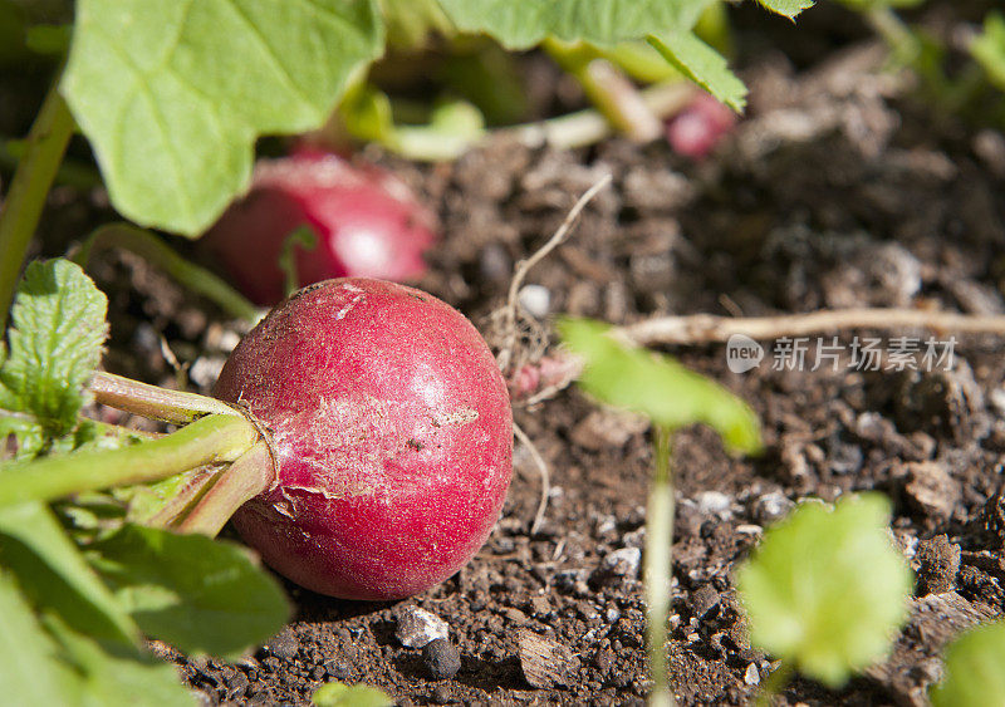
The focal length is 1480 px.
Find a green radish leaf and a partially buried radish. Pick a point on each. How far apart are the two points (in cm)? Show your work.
Green radish leaf: at (656, 384), depth: about 11.6 cm
Partially buried radish: at (373, 438), depth: about 13.6 cm
Gap across the image: about 2.4 cm
Depth gap = 13.6 - 11.6 = 2.0 cm
Distance = sqrt(gap across the image^2 + depth gap^2) = sqrt(2.4^2 + 2.0^2) = 3.1 cm
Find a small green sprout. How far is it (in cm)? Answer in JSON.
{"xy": [827, 589], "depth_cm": 11.6}
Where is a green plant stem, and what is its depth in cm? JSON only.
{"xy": [168, 266], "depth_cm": 16.8}
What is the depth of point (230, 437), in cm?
13.2
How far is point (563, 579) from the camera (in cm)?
15.1
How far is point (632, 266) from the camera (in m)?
0.193
